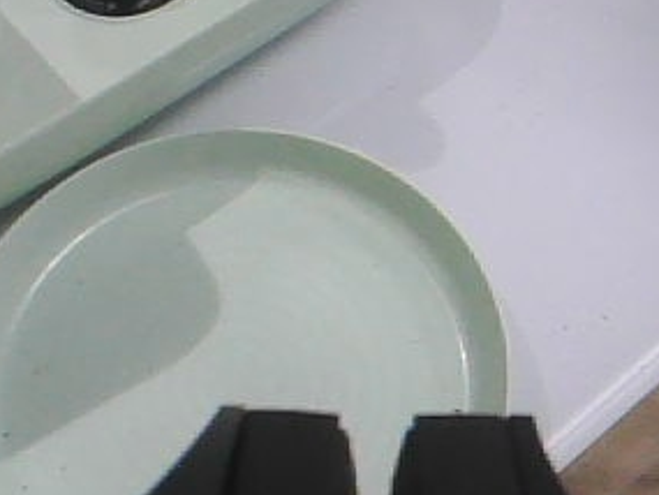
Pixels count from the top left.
What's the range from the camera to point (230, 133)? Answer in a sentence.

Point (230, 133) sits about 413 millimetres away.

What's the range from the camera to point (458, 311)? Answer in a sentence.

Point (458, 311) sits about 397 millimetres away.

What's the range from the camera to point (512, 250)? Answer in a sentence.

Point (512, 250) sits about 421 millimetres away.

